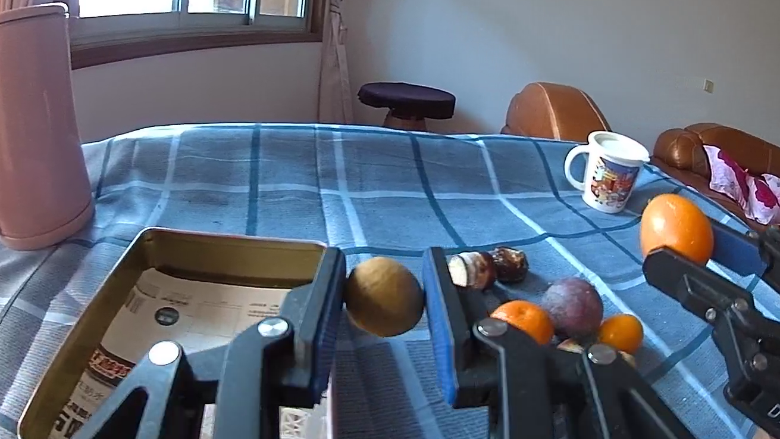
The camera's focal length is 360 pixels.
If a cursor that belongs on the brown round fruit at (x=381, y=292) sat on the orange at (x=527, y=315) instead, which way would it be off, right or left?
right

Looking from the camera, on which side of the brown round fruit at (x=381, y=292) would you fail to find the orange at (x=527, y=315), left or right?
left

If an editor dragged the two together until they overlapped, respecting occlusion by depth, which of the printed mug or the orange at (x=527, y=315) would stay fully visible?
the orange

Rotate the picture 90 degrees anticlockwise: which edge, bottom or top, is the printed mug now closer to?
top

